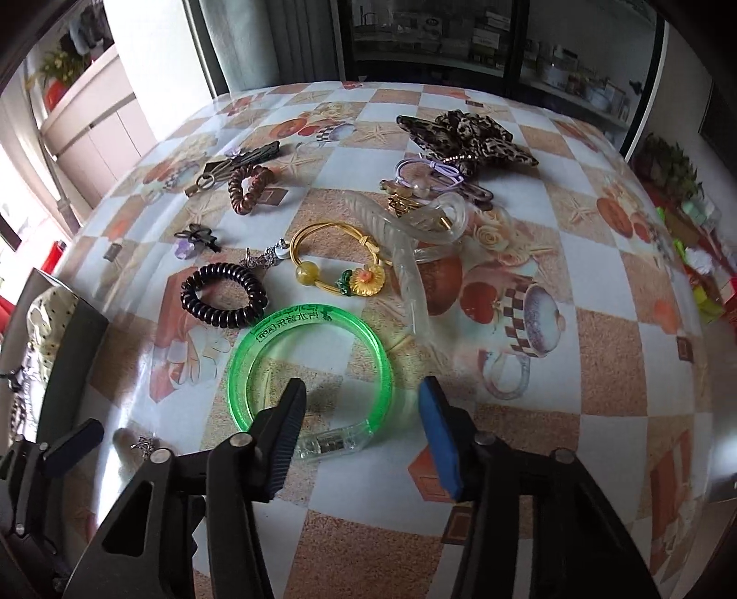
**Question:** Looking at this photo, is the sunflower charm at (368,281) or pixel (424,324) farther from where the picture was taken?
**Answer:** sunflower charm at (368,281)

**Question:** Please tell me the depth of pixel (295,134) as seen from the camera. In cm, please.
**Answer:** 25.3

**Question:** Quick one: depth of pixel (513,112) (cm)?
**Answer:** 27.3

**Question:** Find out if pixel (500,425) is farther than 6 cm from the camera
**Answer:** yes

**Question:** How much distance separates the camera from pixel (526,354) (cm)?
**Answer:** 13.0

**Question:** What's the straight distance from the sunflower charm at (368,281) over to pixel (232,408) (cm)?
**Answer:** 9.4

